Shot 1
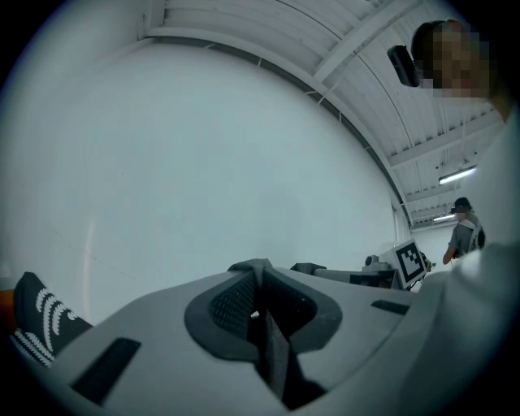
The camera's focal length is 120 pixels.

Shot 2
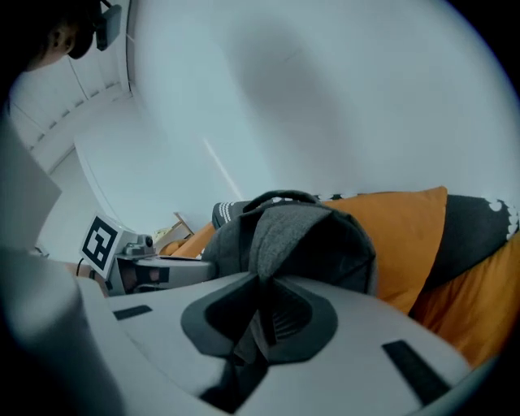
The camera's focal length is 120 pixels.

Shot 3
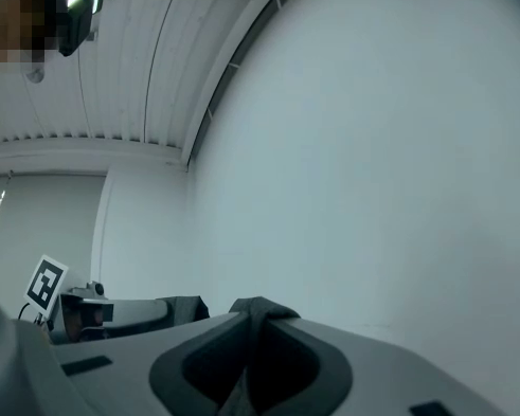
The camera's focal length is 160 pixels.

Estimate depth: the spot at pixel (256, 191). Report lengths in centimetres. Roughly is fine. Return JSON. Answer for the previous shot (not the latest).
{"answer_cm": 58}

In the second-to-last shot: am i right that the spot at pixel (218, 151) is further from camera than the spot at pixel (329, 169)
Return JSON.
{"answer": true}

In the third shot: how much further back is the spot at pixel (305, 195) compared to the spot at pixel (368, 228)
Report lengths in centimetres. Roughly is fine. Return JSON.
{"answer_cm": 16}

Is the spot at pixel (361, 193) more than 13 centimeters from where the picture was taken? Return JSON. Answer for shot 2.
{"answer": true}

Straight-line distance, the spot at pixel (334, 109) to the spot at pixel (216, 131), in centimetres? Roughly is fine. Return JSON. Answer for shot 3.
{"answer_cm": 123}

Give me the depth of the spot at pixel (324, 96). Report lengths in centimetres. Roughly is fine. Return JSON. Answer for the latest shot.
{"answer_cm": 44}

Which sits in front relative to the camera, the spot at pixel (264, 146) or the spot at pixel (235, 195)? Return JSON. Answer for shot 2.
{"answer": "spot at pixel (264, 146)"}

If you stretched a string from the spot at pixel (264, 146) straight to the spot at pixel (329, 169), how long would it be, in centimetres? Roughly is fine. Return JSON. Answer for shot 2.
{"answer_cm": 22}

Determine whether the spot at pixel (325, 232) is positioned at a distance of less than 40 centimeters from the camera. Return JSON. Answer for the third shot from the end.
{"answer": false}

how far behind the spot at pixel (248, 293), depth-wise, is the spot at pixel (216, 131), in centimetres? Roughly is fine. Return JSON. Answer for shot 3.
{"answer_cm": 77}

